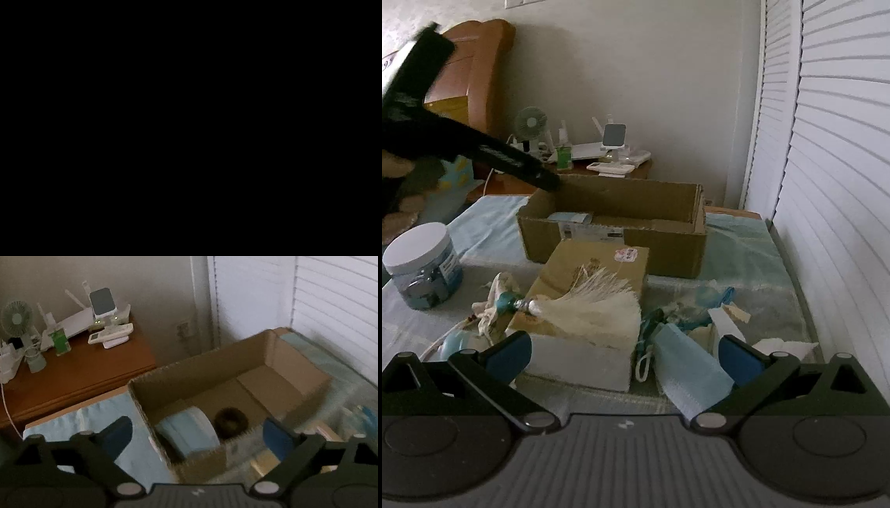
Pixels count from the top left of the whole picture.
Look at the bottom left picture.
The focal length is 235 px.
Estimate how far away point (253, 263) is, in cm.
59.9
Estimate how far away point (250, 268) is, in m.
0.623
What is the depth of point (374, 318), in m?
0.297
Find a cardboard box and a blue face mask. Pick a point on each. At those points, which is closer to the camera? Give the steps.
Cardboard box: pixel (266, 349), depth: about 36.6 cm
Blue face mask: pixel (189, 431), depth: about 25.7 cm
Compare the depths: 25.7 < 36.6
Answer: blue face mask
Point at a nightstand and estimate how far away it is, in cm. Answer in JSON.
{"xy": [75, 373], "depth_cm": 52.8}
